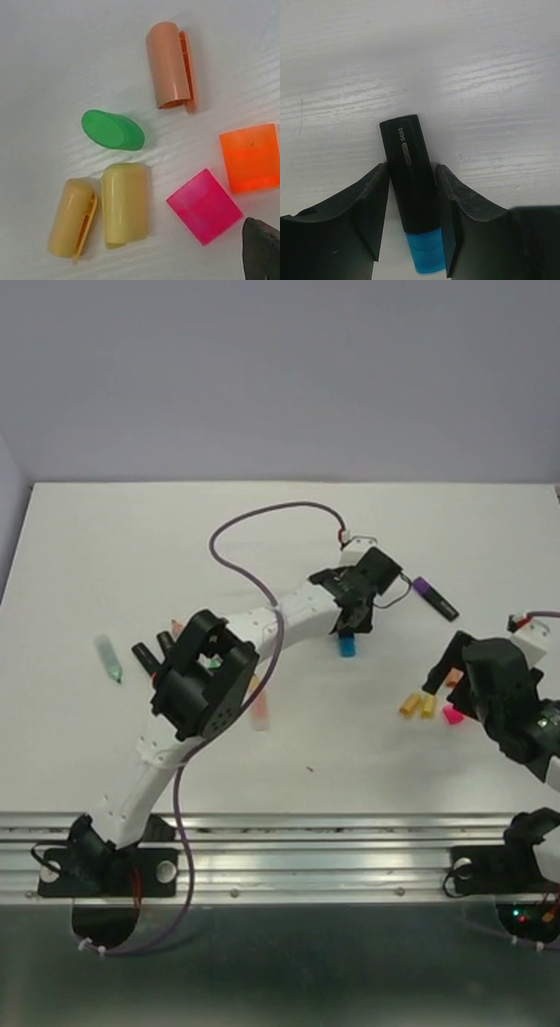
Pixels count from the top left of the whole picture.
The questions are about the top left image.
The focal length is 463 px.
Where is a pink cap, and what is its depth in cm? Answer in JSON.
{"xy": [204, 205], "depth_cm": 22.7}
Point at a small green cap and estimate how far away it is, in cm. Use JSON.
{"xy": [111, 128], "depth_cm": 22.2}
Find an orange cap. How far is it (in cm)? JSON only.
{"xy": [250, 155], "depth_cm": 22.0}
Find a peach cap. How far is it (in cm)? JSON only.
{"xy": [168, 65], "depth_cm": 22.3}
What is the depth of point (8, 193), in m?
0.275
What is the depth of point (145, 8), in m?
0.245
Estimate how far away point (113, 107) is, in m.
0.253
